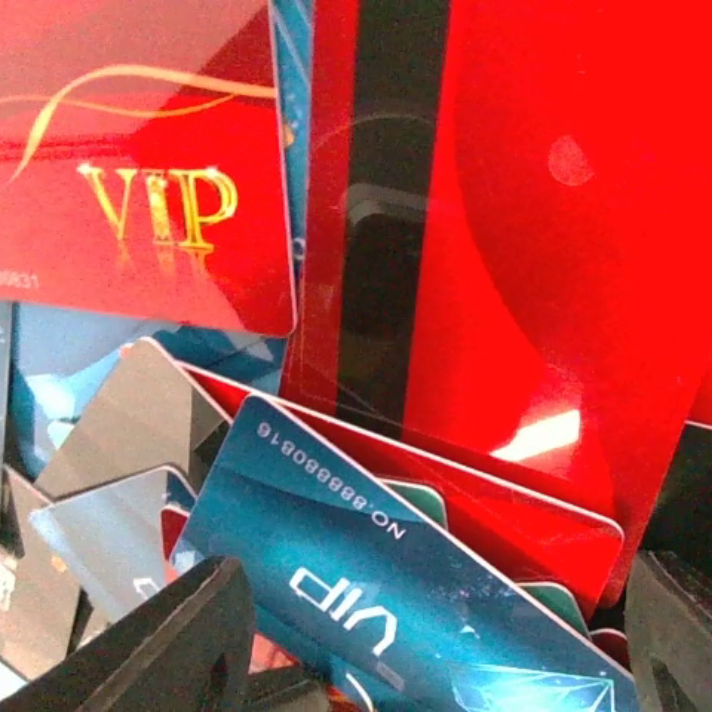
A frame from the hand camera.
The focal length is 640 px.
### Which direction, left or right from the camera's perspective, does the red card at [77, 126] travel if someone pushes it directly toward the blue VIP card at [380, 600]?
right

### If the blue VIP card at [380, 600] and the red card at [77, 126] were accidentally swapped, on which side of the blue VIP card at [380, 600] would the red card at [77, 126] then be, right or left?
right

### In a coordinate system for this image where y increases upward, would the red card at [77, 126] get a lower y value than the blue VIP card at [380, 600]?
no

